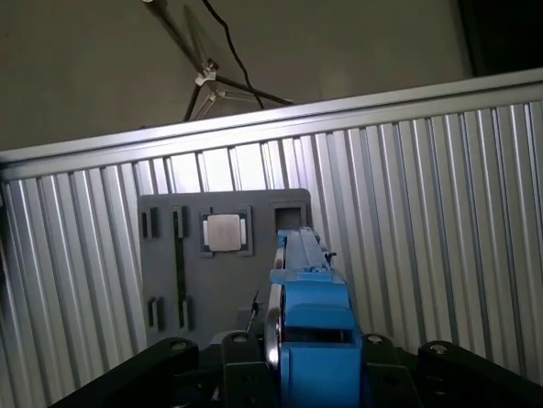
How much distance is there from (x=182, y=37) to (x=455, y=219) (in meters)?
0.55

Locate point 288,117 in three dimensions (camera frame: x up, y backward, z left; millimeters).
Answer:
(103, -434, -20)

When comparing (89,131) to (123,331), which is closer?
(123,331)

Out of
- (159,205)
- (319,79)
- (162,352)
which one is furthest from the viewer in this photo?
(319,79)

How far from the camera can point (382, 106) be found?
17.25 inches

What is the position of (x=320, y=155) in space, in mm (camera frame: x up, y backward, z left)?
(57, -435, -58)

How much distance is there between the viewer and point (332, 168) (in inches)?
17.18

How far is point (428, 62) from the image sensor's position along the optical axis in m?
1.19

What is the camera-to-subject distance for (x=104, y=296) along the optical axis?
0.44 meters

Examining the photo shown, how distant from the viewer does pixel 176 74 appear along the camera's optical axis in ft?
3.94

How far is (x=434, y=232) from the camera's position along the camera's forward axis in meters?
0.44

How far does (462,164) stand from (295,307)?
393mm

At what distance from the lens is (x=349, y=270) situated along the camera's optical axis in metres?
0.44

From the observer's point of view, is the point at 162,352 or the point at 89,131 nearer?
the point at 162,352

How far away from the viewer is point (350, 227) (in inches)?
17.18

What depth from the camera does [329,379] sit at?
103 mm

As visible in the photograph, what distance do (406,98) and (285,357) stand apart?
15.84 inches

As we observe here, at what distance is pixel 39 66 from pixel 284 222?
122.6 centimetres

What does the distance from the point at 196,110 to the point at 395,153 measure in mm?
805

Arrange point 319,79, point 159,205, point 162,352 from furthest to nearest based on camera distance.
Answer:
point 319,79 → point 159,205 → point 162,352

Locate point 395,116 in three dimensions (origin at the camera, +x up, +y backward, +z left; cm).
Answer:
(10.5, -43.4, -14.9)

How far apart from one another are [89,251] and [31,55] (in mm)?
1129

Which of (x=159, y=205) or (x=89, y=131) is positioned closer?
(x=159, y=205)
